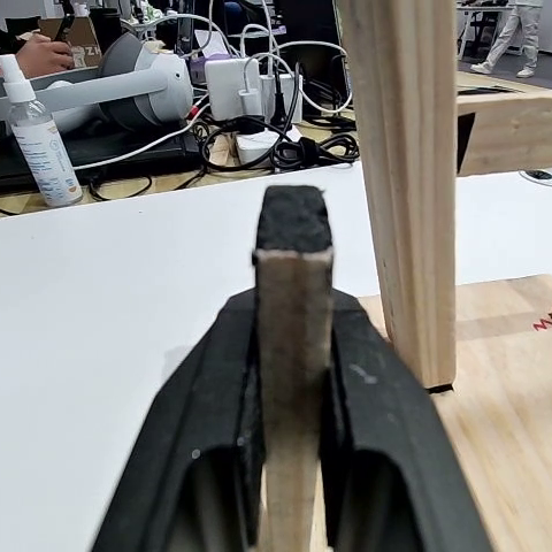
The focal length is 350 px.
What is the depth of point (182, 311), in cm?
23.7
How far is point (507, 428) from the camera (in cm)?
14.3
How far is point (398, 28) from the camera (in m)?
0.080
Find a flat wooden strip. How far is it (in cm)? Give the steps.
Location: (292, 378)
Edge pixels: (259, 369), (327, 369)
Size in pixels = 327 - 259 = 68 px
Real size ≈ 1.2 cm
Depth = focal length * real size / size in pixels = 350 * 1.2 / 68 = 6.2 cm
